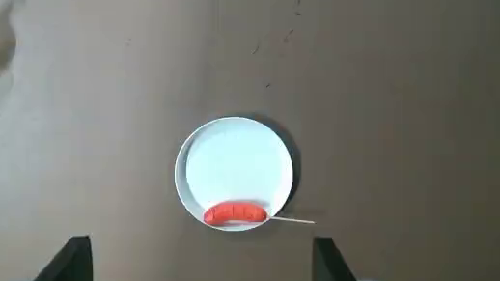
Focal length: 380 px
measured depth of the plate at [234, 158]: 59.3 centimeters.
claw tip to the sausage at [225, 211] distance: 43.8 centimeters.
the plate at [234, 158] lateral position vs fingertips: Right: 2.1 centimeters.
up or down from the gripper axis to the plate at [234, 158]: Down.
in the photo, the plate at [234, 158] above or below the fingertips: Above.
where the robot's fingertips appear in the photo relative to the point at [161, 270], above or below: Above.
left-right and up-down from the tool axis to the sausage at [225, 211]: Right: 0.7 centimeters, down: 15.3 centimeters.
